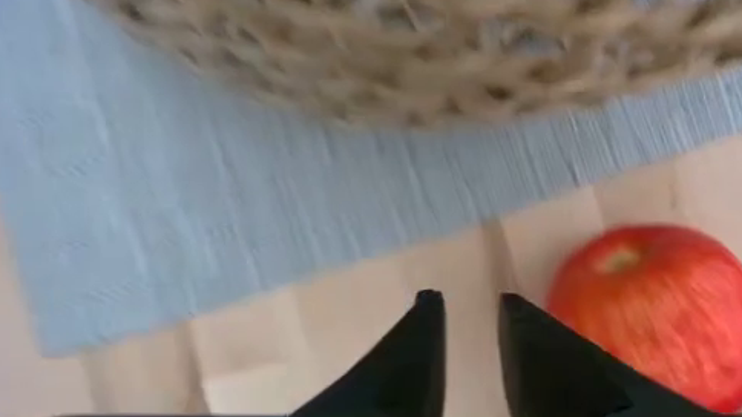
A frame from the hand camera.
Q1. can u tell if the basket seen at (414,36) is left or right of gripper
a: left b: right
A1. a: left

Q2. how much further forward from the gripper tips to the basket
Report lengths in inches.
A2. 0.5 inches

Q3. In the wrist image, what vertical offset does the basket have from the end effector's pointing axis?
a: up by 2.2 inches b: down by 2.2 inches
A3. a: up by 2.2 inches

